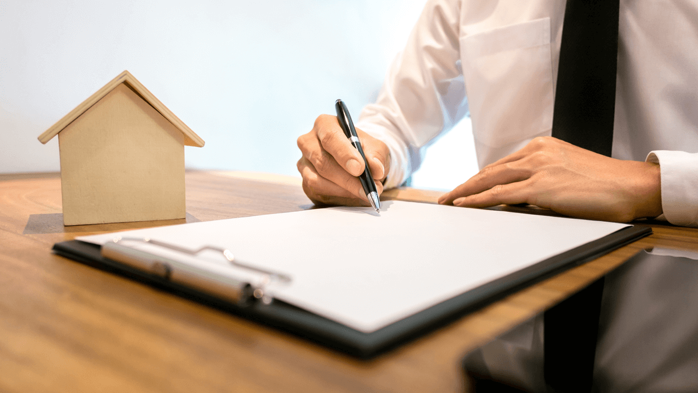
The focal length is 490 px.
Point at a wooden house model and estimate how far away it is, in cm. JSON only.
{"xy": [122, 157], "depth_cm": 38.8}
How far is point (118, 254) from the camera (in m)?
0.26
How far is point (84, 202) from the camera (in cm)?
37.8
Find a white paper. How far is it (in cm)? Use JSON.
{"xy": [383, 251], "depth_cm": 28.2}
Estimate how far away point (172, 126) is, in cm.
40.3
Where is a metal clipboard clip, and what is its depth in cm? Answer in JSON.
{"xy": [196, 273], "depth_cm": 21.7}
